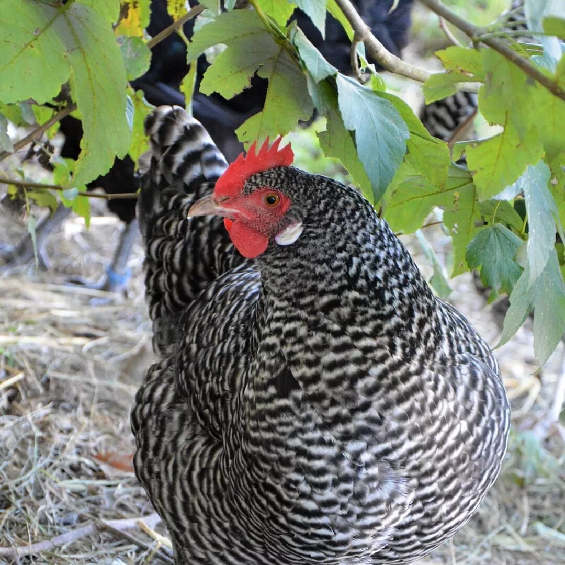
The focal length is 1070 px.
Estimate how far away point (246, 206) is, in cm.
76.2
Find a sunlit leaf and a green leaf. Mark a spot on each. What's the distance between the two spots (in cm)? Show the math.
Sunlit leaf: at (373, 132), depth ≈ 58.9 cm
Green leaf: at (97, 93), depth ≈ 62.7 cm
Difference in the image plane ≈ 16.1 cm
Depth difference = 62.7 - 58.9 = 3.8 cm
Total distance = √(difference in the image plane² + depth difference²) = √(16.1² + 3.8²) = 16.5 cm
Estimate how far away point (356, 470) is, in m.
0.739
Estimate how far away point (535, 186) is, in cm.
62.3
